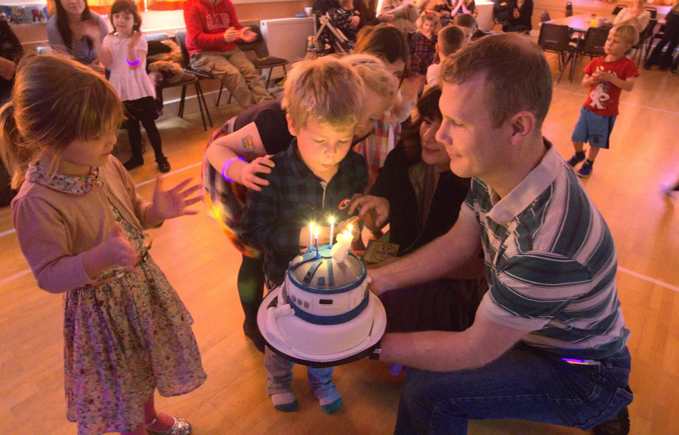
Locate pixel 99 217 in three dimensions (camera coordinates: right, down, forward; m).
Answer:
(-0.72, 0.00, 1.32)

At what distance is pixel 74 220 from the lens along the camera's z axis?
124 centimetres

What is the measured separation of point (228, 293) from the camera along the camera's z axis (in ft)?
8.62

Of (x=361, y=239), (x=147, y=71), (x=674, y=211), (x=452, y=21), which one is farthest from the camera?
(x=452, y=21)

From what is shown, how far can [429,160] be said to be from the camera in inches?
77.2

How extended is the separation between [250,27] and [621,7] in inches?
377

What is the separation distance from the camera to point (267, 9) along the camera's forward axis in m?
6.97

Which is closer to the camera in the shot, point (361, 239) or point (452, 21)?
point (361, 239)

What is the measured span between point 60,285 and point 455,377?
3.94ft

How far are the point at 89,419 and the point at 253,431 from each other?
2.18ft

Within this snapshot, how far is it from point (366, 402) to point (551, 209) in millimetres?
1252

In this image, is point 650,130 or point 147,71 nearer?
point 147,71

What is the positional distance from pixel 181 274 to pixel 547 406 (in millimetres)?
2160

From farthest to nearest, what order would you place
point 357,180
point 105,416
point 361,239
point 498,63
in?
point 361,239, point 357,180, point 105,416, point 498,63

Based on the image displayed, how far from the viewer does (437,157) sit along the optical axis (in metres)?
1.94

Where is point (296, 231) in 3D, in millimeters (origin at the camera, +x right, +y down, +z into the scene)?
(-157, 50, 1615)

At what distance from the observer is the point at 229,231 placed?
205cm

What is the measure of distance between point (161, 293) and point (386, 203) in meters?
0.90

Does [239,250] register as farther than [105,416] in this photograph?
Yes

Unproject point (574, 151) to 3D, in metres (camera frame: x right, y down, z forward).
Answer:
(2.61, -0.74, 4.86)

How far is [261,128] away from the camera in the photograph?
71.6 inches

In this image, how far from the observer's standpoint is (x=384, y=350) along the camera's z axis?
4.56ft

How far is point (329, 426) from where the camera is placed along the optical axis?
6.22 ft
